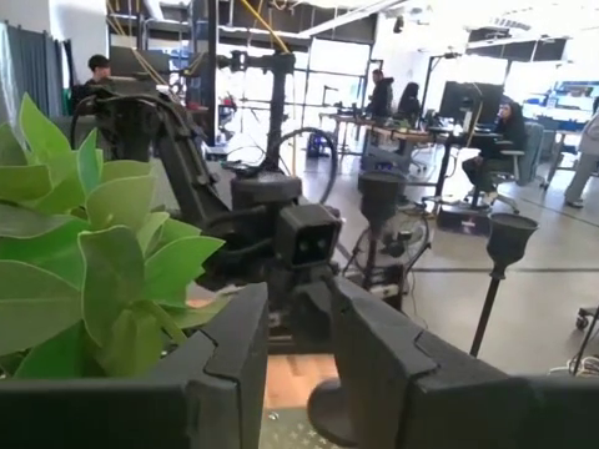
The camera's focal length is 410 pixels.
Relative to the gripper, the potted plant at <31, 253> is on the left.
